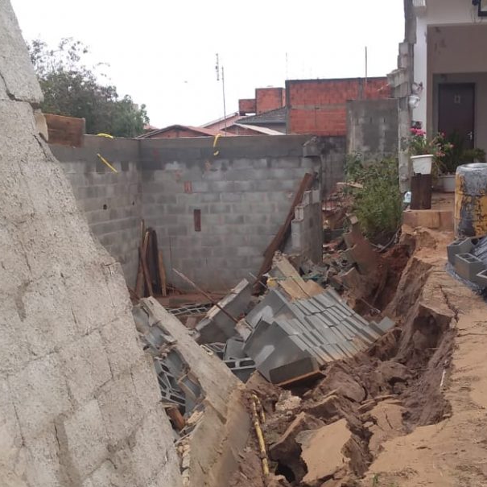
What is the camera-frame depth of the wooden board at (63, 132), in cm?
462.1
